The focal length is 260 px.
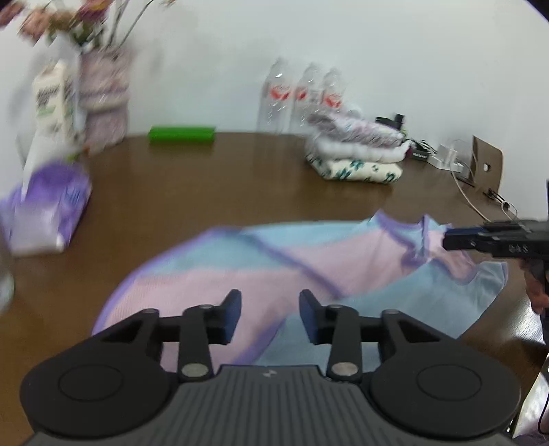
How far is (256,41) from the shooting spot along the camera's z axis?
1.767 feet

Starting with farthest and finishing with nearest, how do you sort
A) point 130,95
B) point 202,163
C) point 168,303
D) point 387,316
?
point 130,95
point 202,163
point 168,303
point 387,316

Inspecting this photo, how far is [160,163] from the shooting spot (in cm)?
43.8

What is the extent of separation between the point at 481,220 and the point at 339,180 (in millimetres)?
392

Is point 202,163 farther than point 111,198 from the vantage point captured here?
Yes

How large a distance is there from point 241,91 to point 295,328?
0.628m

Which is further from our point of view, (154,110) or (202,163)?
(154,110)

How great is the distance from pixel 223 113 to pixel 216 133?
0.232 ft

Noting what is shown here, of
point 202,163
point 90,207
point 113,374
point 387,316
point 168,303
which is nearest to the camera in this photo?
point 113,374

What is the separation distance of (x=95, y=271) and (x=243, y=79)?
598mm

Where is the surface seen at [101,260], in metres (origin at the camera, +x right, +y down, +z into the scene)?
(-0.181, 0.029, 0.230)

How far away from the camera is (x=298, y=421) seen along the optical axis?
0.042m

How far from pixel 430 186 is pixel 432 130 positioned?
1.451 ft

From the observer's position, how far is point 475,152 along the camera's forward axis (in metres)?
0.751

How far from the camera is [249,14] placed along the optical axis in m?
0.486

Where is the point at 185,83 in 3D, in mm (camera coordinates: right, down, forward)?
(-226, -389, 563)

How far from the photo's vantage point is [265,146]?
588 mm

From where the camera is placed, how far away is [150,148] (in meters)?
0.500

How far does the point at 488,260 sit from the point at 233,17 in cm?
79.1

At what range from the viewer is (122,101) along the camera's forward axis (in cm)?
47.3

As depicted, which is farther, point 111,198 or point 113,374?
point 111,198

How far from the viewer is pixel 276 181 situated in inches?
17.06

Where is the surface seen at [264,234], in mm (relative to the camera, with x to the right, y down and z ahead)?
(-8, 1, 298)
